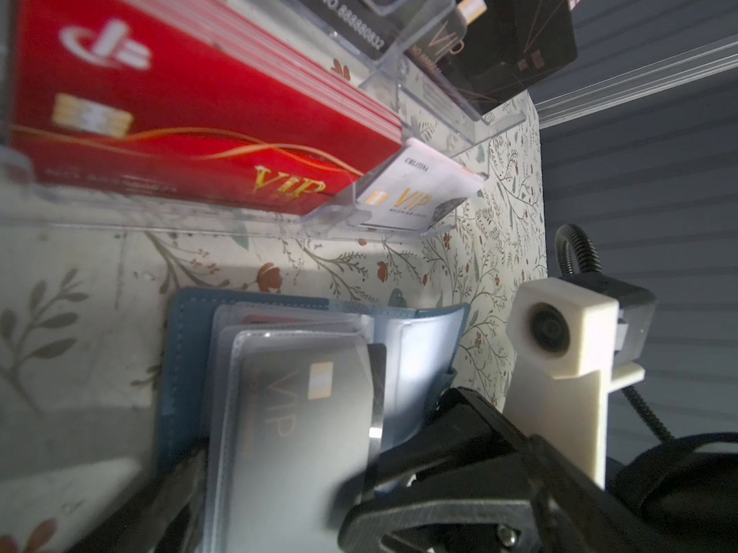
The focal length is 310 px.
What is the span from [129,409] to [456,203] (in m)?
0.175

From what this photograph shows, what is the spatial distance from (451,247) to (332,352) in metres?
0.187

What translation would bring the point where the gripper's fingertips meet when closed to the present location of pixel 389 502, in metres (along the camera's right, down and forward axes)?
(0.009, 0.025, 0.017)

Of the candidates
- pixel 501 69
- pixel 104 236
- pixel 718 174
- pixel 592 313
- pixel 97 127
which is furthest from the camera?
pixel 718 174

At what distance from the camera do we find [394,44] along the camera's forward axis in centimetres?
10.7

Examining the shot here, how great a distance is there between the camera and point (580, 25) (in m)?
0.487

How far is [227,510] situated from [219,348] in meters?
0.044

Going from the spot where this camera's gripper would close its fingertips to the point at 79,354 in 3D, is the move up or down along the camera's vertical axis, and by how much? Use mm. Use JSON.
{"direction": "up", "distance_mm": 32}

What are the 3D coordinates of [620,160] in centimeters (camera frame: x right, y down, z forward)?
(49.2, -21.3, 61.1)

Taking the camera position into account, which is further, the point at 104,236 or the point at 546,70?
the point at 546,70

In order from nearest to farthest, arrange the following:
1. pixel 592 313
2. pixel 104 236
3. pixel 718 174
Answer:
pixel 104 236 → pixel 592 313 → pixel 718 174

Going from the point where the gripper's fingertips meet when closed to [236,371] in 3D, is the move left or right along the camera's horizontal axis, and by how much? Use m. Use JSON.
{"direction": "left", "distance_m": 0.036}

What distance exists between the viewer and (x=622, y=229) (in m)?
0.605

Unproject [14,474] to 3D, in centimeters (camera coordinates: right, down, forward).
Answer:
(-8.0, 4.2, 6.9)

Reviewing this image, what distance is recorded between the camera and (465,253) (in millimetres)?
290

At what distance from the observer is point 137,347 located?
0.088 meters

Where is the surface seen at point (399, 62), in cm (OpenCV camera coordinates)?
(1.1, -7.1, 11.1)

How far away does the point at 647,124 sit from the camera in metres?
0.589

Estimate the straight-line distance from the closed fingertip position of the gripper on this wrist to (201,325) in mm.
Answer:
63

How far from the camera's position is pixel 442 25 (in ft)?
0.370

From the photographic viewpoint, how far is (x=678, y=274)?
0.555 meters

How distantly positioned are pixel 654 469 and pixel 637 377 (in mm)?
80

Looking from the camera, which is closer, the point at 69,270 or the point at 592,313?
the point at 69,270

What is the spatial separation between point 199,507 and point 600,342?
0.469 feet

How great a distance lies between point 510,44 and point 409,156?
68 millimetres

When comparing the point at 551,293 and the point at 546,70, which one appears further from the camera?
the point at 546,70

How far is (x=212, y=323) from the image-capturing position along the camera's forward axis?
97 millimetres
